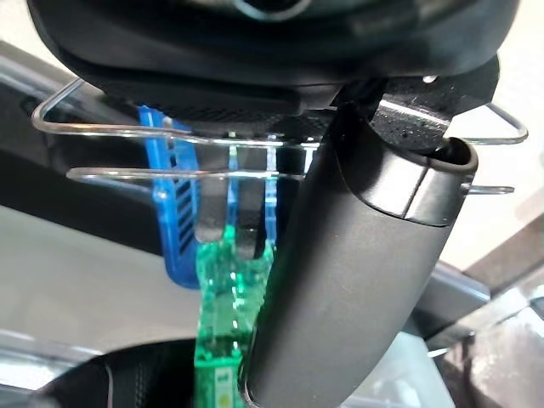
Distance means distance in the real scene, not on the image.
distance from the spot at pixel (36, 136) to the spot at pixel (493, 231) is roughly 47.2 inches
The distance between the lens and the spot at pixel (493, 231) is 33.9 inches.
The spot at pixel (41, 54) is at a depth of 20.3 inches.
Looking through the camera, the spot at pixel (36, 136) is about 19.6 inches away.
The spot at pixel (221, 194) appears at a camera distance of 5.9 inches.
